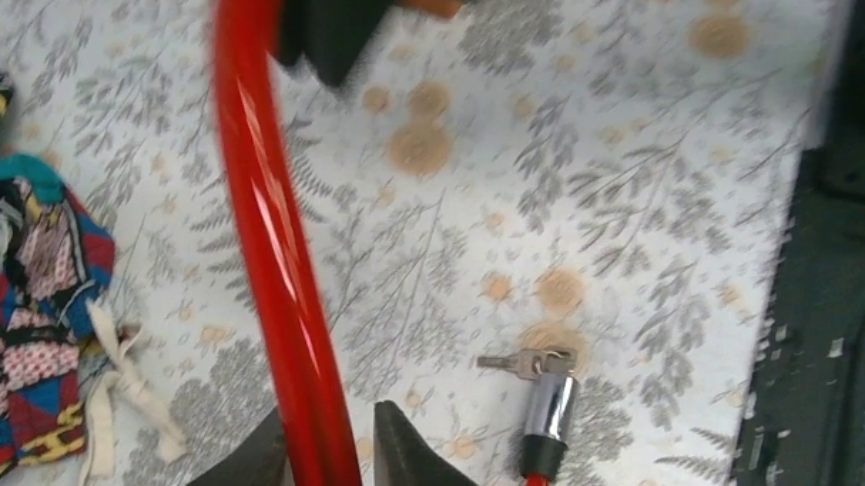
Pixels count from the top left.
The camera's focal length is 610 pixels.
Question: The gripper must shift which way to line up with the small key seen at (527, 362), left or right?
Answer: right

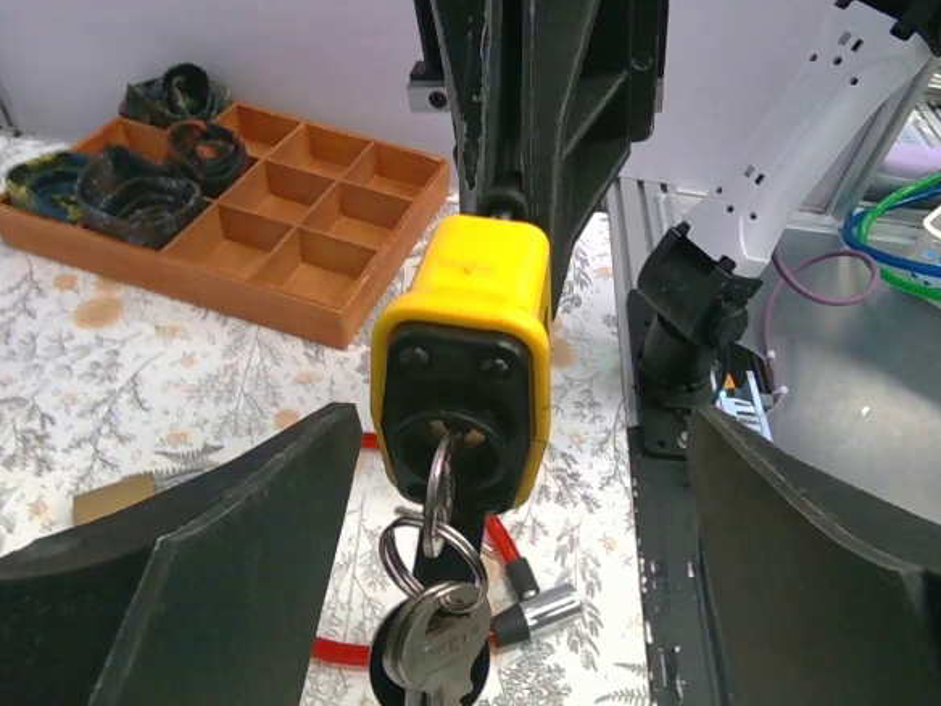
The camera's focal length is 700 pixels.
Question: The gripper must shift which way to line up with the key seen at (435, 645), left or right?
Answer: left

